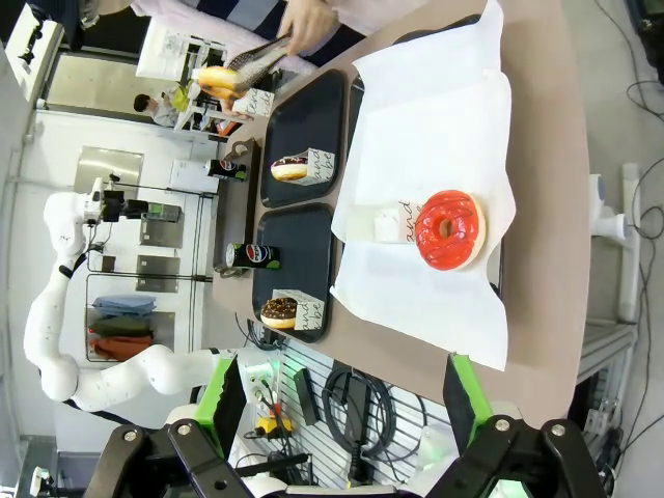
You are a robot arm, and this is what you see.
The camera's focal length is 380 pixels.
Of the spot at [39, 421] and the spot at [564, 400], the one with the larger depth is the spot at [39, 421].
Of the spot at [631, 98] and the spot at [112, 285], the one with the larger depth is the spot at [112, 285].
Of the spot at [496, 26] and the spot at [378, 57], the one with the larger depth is the spot at [378, 57].
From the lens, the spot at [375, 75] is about 22.0 inches away.
